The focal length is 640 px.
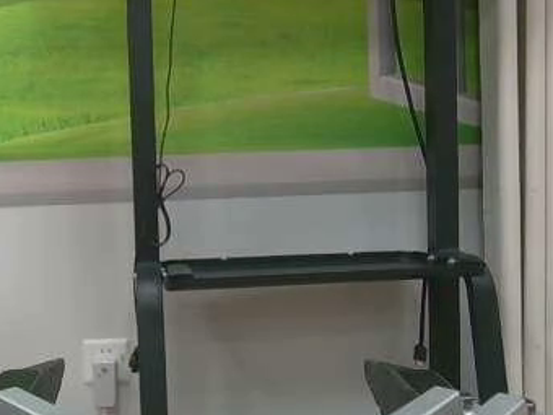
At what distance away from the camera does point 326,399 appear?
1.257 meters

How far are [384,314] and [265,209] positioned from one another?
31.1 cm

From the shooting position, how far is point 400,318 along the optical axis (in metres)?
1.278

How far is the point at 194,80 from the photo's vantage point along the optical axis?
1.192m

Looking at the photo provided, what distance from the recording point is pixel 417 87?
126.7cm

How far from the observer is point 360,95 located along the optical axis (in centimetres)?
124.9

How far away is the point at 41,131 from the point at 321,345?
67.3 cm

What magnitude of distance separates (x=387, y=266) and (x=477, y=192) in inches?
14.59

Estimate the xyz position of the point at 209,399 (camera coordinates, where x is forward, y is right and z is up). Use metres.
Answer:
(1.216, -0.131, -0.372)

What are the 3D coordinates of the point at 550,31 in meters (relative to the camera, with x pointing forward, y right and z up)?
(1.153, 0.455, 0.295)

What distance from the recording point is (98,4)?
1155mm

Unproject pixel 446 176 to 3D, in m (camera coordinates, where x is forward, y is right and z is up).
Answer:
(1.157, 0.289, 0.053)

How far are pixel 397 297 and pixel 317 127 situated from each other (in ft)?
1.185

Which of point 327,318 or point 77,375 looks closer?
point 77,375

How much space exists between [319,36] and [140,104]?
1.275 ft

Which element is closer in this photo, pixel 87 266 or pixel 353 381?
pixel 87 266

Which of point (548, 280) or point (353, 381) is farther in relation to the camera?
point (353, 381)

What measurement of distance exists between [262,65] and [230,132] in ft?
0.456

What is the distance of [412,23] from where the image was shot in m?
1.262

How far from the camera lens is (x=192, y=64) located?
1.190 metres

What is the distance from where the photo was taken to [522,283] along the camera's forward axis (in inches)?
46.29
